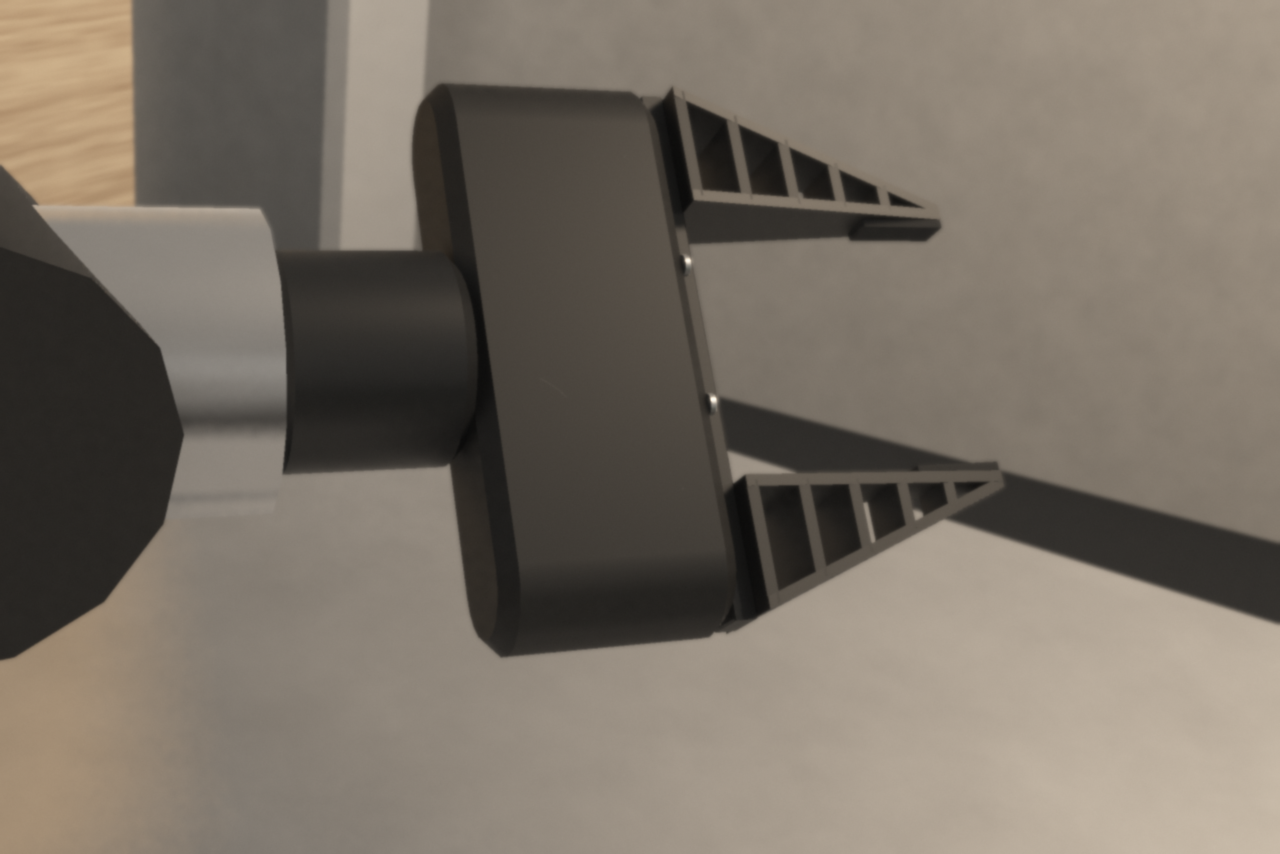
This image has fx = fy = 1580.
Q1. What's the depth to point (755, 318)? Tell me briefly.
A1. Approximately 241.7cm.

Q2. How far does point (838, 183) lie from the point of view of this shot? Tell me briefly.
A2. About 39.2cm.

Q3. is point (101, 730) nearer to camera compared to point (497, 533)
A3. no

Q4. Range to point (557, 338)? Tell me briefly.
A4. Maybe 34.1cm.

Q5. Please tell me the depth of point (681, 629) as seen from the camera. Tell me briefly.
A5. 33.9cm.

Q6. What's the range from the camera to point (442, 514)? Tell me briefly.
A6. Approximately 72.3cm.

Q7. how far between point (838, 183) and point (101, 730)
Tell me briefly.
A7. Around 33.1cm.

